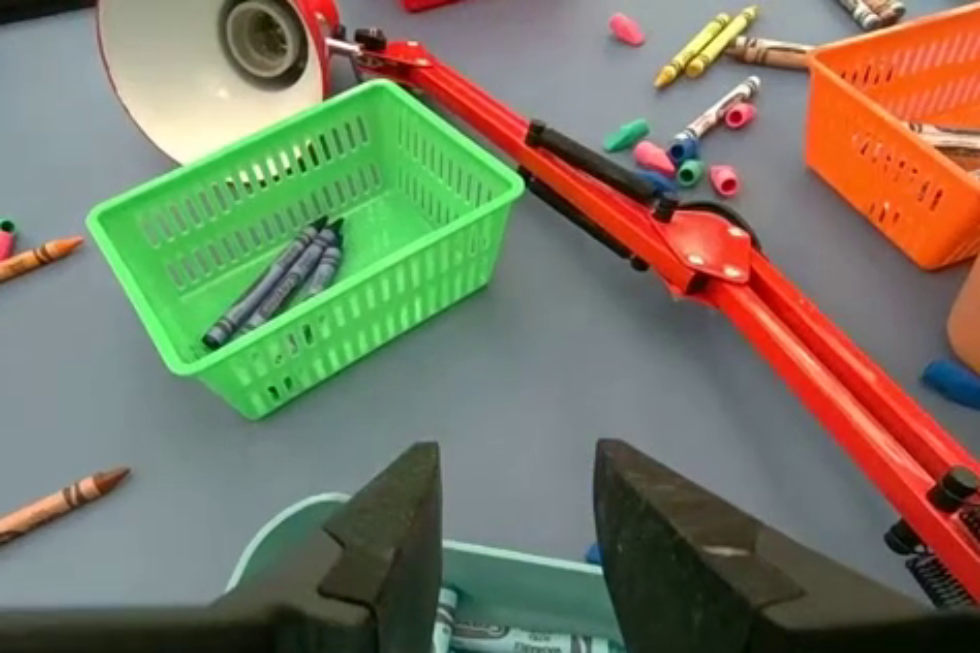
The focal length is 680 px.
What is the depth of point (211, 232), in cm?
31.3
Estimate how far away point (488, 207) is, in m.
0.26
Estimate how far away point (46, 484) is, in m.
0.27
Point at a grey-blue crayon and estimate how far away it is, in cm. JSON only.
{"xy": [240, 311], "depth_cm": 30.3}
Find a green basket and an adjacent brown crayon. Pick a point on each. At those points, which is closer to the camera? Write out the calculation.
Green basket: pixel (364, 162), depth ≈ 33.9 cm
Adjacent brown crayon: pixel (98, 484), depth ≈ 26.0 cm
Compare the depths: 26.0 < 33.9
Closer: adjacent brown crayon
